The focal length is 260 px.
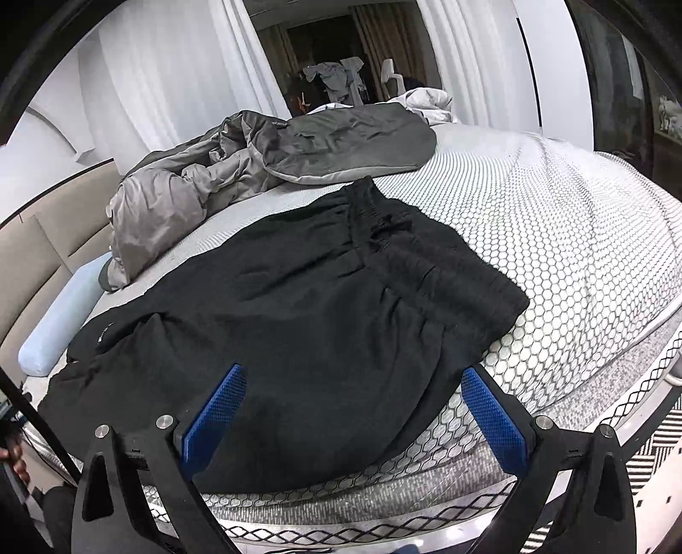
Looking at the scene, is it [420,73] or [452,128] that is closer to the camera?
[452,128]

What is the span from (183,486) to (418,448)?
13.3 cm

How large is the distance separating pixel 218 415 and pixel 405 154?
67.8cm

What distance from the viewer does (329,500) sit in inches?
5.52

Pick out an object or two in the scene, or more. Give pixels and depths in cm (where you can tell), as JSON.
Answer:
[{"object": "pants", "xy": [299, 306]}, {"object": "duvet", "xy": [192, 192], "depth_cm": 77.2}, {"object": "white patterned mattress", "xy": [554, 213], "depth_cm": 24.5}]

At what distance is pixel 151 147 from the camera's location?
1500 mm

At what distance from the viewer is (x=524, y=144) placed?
1.546 ft

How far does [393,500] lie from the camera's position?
13.2cm

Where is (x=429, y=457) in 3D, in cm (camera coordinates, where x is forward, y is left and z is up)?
(13.7, -5.0, -10.4)

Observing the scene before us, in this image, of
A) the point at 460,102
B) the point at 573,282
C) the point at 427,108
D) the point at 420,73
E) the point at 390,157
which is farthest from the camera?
the point at 420,73

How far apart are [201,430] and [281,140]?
1020 millimetres

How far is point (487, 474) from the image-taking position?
123mm

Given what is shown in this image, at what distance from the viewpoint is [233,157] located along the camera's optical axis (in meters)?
0.866

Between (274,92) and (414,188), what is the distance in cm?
177.9

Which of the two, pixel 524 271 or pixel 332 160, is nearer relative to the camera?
pixel 524 271

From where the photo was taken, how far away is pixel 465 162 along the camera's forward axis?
0.495 metres

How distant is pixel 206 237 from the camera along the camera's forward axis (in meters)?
0.675

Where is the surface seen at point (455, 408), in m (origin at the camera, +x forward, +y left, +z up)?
(0.137, -0.063, -0.069)
